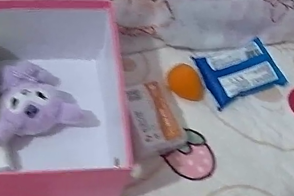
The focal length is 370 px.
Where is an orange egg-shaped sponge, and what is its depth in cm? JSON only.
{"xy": [186, 82], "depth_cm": 47.5}
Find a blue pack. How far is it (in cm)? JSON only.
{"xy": [240, 73], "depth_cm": 51.0}
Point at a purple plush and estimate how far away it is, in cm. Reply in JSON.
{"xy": [32, 114], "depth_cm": 39.2}
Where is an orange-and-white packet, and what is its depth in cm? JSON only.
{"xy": [156, 119], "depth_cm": 43.4}
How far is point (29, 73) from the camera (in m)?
0.41
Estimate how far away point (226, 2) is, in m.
0.50
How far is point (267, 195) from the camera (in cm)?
44.7
